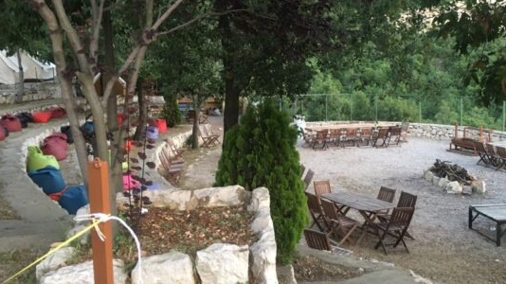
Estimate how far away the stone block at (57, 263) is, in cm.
295.1
